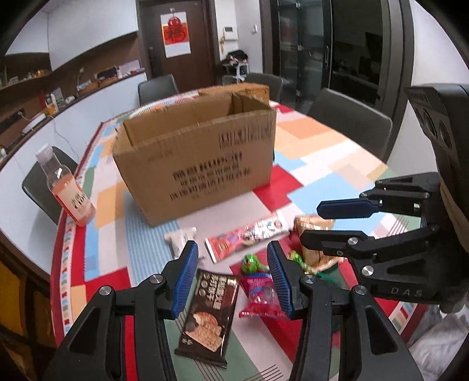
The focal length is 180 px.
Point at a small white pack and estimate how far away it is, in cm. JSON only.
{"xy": [177, 241], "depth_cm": 23.6}
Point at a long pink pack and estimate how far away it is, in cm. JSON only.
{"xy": [249, 234], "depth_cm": 25.6}
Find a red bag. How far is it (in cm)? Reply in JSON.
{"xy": [260, 296], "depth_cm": 17.3}
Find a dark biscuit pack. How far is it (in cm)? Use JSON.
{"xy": [209, 313], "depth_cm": 17.7}
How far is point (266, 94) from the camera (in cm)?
63.2
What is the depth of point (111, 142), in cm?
58.8
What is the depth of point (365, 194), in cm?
12.1
